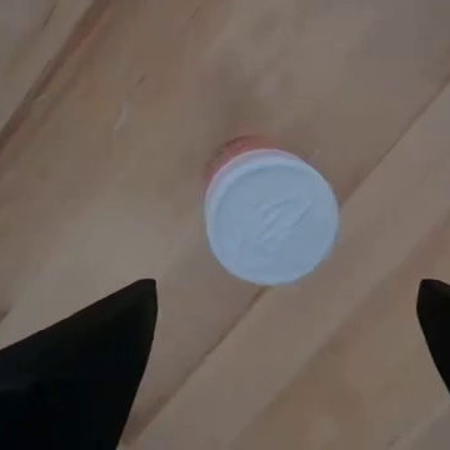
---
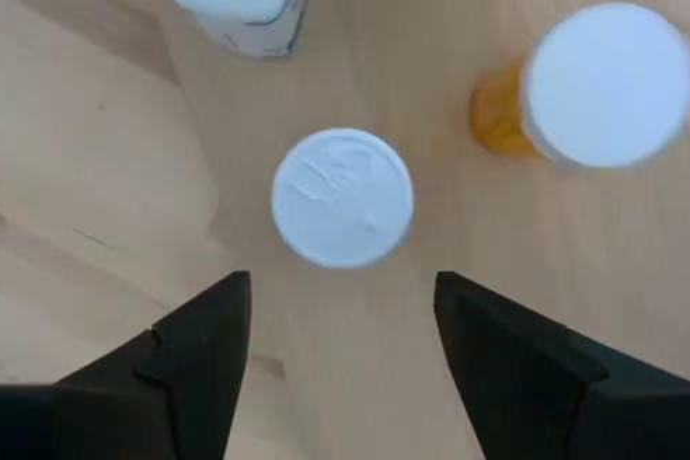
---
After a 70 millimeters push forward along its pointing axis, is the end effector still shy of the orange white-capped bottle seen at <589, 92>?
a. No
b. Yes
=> a. No
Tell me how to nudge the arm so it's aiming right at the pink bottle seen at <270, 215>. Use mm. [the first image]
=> left: 6 millimeters; up: 18 millimeters
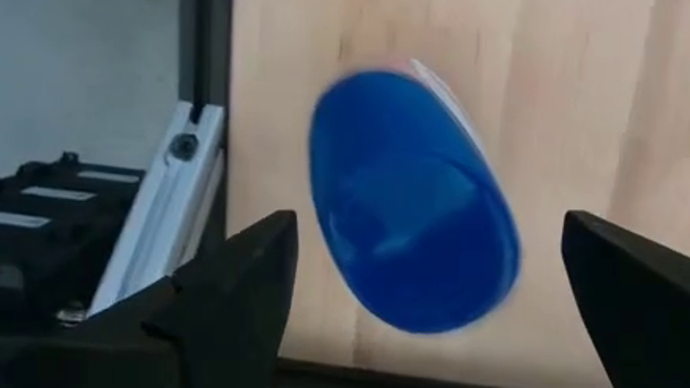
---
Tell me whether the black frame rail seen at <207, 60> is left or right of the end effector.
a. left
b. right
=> a. left
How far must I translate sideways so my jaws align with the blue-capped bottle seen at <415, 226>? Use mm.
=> left: 4 millimeters
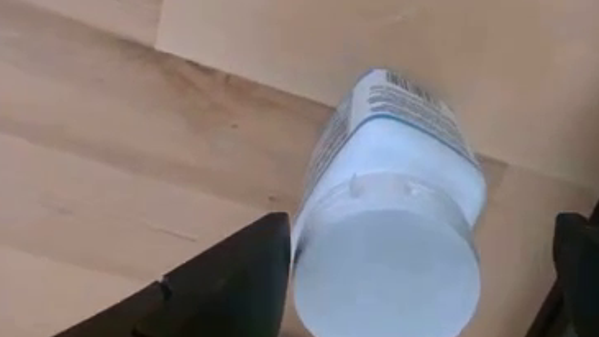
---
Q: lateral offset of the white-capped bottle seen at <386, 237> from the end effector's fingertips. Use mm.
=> left: 9 millimeters
